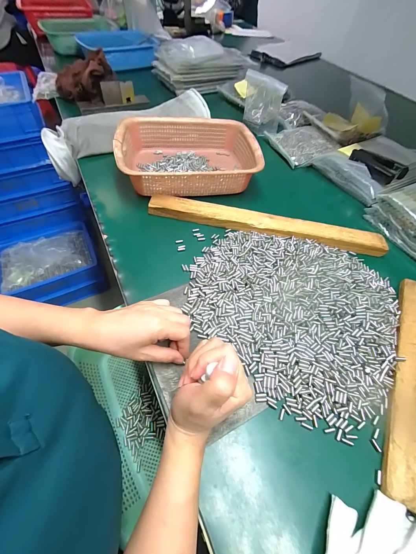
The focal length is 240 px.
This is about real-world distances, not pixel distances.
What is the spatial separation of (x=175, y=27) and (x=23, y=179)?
1125 millimetres

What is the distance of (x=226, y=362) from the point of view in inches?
7.85

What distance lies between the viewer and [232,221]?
1.503ft

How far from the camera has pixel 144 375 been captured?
433mm

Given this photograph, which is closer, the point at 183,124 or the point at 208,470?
the point at 208,470

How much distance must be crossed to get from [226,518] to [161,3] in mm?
1939

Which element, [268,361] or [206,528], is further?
[268,361]

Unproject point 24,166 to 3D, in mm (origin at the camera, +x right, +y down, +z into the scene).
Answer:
(-701, -423, 919)

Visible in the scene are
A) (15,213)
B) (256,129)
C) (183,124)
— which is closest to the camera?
(183,124)

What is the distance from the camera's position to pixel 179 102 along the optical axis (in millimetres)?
694

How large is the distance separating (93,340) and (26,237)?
110.8 cm

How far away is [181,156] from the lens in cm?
57.6

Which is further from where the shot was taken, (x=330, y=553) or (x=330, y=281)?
(x=330, y=281)

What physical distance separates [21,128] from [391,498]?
1.246 m

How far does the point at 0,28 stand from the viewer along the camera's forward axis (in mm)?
1509

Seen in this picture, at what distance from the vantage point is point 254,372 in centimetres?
31.6

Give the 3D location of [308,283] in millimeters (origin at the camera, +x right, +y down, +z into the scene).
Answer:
(160, 11, 386)

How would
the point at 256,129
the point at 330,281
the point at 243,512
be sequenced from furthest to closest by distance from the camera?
the point at 256,129
the point at 330,281
the point at 243,512

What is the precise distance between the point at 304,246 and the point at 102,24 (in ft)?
4.528

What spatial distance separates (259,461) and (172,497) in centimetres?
10.5

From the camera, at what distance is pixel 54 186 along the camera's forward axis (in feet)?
3.376

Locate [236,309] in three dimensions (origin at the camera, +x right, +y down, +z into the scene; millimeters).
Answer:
(43, 49, 364)

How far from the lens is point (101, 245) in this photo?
4.316ft
